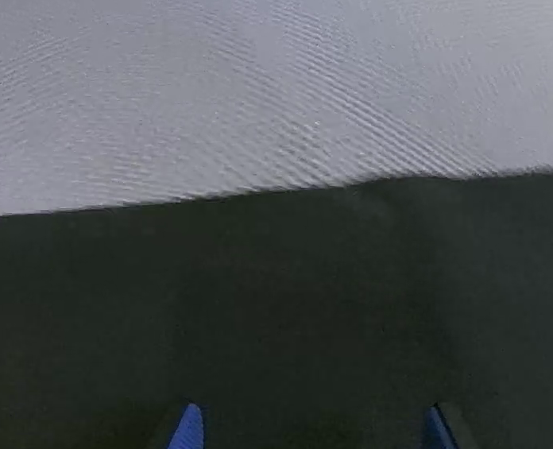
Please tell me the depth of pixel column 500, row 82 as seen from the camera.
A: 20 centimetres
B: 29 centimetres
B
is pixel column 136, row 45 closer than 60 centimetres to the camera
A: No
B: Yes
B
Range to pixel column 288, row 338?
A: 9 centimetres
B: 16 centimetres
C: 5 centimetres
B
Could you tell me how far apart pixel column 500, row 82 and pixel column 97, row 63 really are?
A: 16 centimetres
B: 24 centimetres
B
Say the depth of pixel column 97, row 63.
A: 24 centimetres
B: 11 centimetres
A
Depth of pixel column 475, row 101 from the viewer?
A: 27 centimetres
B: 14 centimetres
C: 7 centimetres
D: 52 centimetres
A
